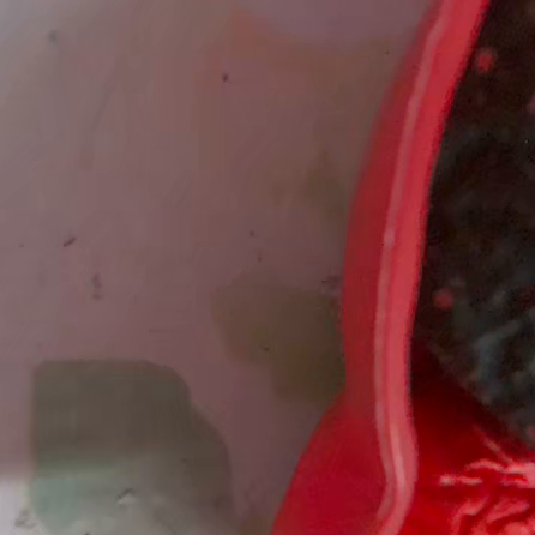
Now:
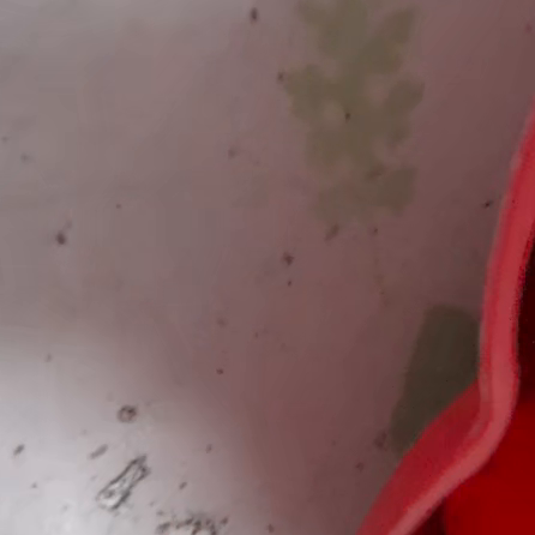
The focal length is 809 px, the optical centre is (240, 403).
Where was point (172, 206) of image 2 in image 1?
out of view
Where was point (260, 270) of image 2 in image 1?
out of view
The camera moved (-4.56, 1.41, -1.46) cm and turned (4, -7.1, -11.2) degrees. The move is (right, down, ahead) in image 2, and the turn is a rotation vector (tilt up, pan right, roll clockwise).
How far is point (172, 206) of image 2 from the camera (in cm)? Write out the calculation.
Same point in image 1: out of view, so can't triangulate
Depth: about 11.2 cm
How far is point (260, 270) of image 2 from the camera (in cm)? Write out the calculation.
Same point in image 1: out of view, so can't triangulate
Depth: about 12.0 cm
